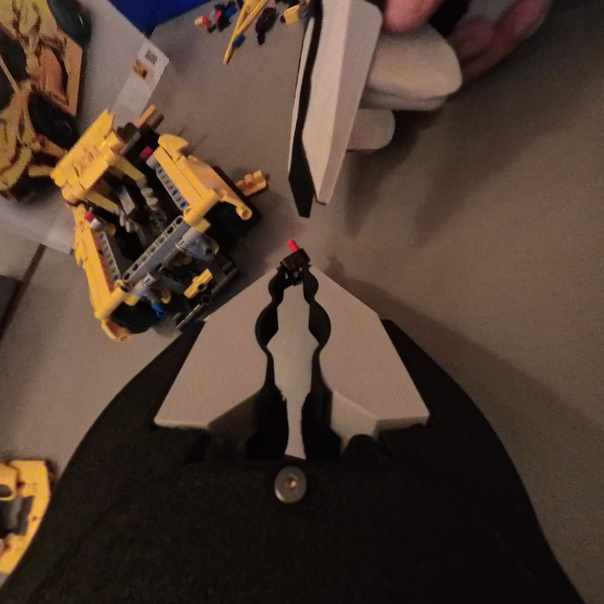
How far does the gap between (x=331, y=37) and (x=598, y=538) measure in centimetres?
19.9

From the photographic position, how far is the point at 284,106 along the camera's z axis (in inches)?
8.93

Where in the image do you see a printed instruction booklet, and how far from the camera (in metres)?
[23,73], 0.245 metres

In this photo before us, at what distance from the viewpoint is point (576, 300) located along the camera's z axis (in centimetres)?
12.1

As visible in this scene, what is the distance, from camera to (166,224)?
0.618 ft

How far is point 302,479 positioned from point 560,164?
184 mm

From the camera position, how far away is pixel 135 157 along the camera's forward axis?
0.635 feet

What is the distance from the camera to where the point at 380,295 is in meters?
0.15

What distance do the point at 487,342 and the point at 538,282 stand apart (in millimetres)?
36

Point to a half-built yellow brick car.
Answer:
(147, 225)

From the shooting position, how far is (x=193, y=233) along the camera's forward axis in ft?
0.53

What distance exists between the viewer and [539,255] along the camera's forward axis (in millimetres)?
130

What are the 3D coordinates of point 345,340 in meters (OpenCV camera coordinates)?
(0.014, 0.012, 0.088)

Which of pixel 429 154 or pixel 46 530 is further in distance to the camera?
pixel 429 154

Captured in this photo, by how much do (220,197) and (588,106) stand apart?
19.6 centimetres

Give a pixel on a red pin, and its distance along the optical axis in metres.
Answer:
[292,244], 0.153 metres

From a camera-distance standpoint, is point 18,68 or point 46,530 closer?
point 46,530

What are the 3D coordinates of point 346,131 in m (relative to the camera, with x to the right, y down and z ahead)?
(0.017, -0.066, 0.103)

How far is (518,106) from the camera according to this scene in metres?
0.15

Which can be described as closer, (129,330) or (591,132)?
(591,132)
